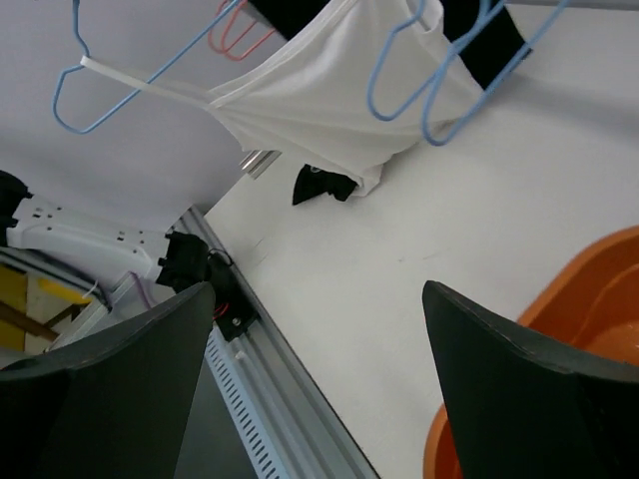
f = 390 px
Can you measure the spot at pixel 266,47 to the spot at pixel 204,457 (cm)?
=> Roughly 75.3 cm.
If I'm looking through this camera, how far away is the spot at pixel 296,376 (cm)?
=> Roughly 53.8 cm from the viewpoint.
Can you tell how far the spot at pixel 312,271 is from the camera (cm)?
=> It's roughly 62.2 cm from the lens.
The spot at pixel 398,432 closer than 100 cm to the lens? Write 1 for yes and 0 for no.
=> 1
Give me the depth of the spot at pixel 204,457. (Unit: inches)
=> Around 21.6 in.
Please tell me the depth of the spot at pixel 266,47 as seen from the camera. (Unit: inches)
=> Around 31.4 in.
